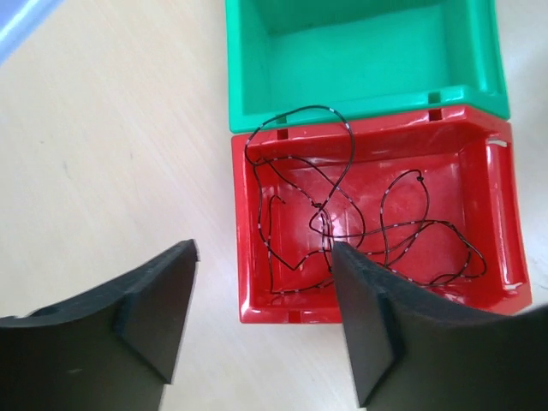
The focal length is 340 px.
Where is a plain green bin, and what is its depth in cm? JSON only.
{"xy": [362, 57], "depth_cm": 27.6}
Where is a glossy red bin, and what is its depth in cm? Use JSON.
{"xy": [459, 145], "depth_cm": 23.3}
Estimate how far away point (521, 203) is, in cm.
24.2
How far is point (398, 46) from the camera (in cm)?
26.9
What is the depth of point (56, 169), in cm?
34.6
